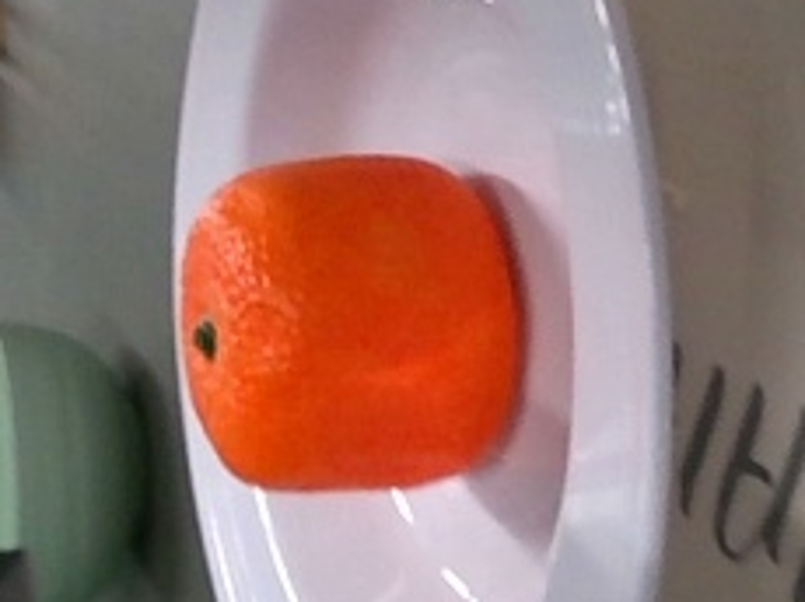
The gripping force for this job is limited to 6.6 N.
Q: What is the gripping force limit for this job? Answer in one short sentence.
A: The gripping force limit is 6.6 N.
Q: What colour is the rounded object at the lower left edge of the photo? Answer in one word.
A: Green
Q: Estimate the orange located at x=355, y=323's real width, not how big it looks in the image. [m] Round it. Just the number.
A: 0.06
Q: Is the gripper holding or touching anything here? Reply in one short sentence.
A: No gripper can be seen holding or touching anything in this photo.
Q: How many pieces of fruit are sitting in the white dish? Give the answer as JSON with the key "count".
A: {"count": 1}
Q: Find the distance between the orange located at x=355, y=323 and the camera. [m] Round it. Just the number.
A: 0.23
